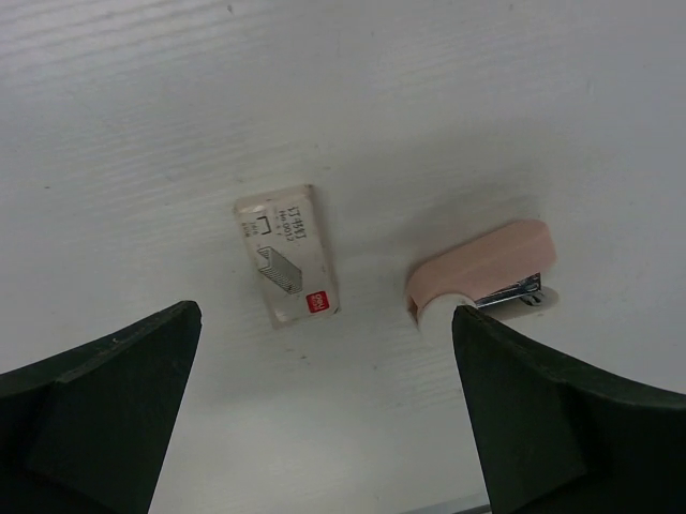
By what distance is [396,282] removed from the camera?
0.619 feet

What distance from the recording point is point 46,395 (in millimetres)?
73

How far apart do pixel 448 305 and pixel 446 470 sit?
12.4 cm

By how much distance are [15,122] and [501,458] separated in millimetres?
191

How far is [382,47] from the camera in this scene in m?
0.15

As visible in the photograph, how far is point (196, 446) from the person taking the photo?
0.21 metres

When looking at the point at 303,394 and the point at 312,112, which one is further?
the point at 303,394

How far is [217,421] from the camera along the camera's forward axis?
20.6 centimetres

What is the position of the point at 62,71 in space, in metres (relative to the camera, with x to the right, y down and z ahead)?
(-0.097, -0.067, 0.145)

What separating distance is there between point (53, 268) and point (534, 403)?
0.590 feet

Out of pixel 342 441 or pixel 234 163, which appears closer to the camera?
pixel 234 163

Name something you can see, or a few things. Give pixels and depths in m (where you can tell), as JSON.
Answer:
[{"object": "clear staple box", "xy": [286, 269]}, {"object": "small pink stapler", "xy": [482, 281], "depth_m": 0.167}]

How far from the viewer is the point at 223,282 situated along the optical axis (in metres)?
0.18

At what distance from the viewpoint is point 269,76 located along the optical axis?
153 mm

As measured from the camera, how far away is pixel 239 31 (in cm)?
14.6

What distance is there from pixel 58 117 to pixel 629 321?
271 mm

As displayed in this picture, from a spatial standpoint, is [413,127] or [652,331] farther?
[652,331]

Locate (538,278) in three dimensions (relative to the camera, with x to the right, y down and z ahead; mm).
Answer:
(83, 6, 174)
